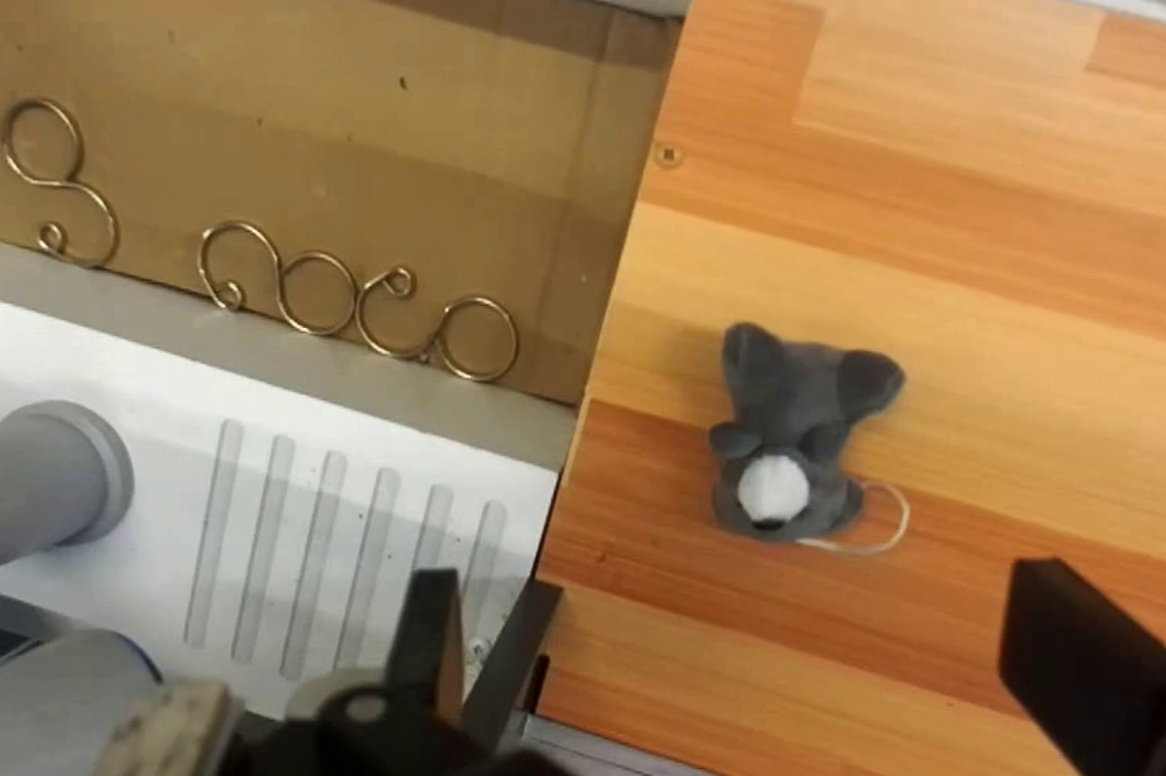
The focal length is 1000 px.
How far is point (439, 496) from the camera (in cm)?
32.8
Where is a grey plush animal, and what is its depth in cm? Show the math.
Pixel: (797, 424)
Edges: (771, 541), (817, 343)
Apparent span = sqrt((817 - 771)**2 + (541 - 343)**2) = 203 px
Real span ~ 5.8 cm
Depth = focal length * real span / apparent span = 1000 * 5.8 / 203 = 28.6 cm
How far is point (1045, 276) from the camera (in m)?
0.276
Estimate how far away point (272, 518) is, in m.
0.342
